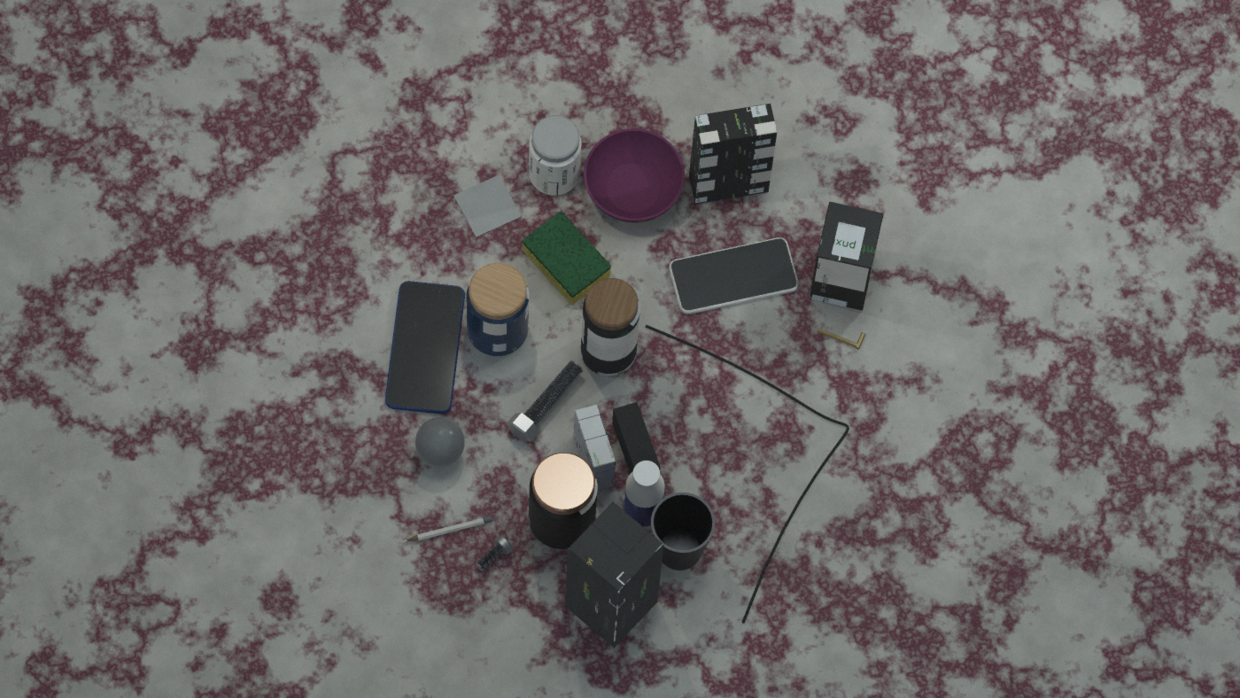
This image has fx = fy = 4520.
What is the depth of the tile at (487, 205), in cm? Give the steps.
Real size ≈ 5.8 cm
Endpoints: (465, 216), (510, 195)
Size in the image = sqrt((510 - 465)^2 + (216 - 195)^2) = 50 px
Depth = focal length * real size / size in the image = 4520 * 5.8 / 50 = 524.3 cm
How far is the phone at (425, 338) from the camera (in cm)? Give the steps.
Real size ≈ 15.7 cm
Endpoints: (417, 411), (432, 283)
Size in the image = sqrt((432 - 417)^2 + (411 - 283)^2) = 129 px
Depth = focal length * real size / size in the image = 4520 * 15.7 / 129 = 550.1 cm
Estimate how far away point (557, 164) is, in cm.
522.0
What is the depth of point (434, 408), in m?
5.187
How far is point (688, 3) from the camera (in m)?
5.401
